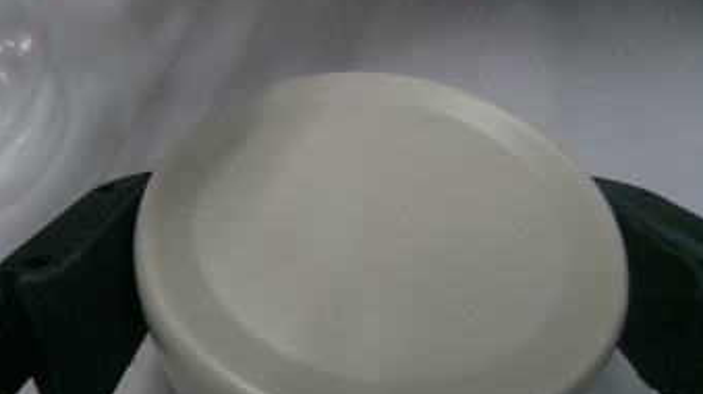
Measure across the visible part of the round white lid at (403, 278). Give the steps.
Actual size ≈ 7.8 cm
Edge pixels: (137, 278), (627, 278)
Apparent size = 627 − 137 = 490 px
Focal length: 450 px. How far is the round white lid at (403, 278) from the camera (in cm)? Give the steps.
Depth = focal length × actual size ÷ apparent size = 450 × 7.8 ÷ 490 = 7.2 cm
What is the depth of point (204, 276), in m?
0.07
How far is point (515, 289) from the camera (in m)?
0.07
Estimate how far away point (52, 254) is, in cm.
7.0
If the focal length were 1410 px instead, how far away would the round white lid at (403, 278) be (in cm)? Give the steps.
Depth = focal length × actual size ÷ apparent size = 1410 × 7.8 ÷ 490 = 22.4 cm
